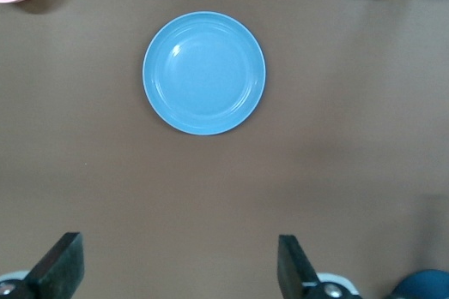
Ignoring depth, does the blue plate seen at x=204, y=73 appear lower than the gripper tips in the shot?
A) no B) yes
A) no
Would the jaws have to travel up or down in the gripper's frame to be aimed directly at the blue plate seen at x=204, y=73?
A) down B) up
B) up
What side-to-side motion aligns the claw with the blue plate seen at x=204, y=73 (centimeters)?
Right 1.3 centimeters.
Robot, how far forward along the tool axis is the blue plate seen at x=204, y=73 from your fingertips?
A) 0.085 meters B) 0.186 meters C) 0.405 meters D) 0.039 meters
C) 0.405 meters
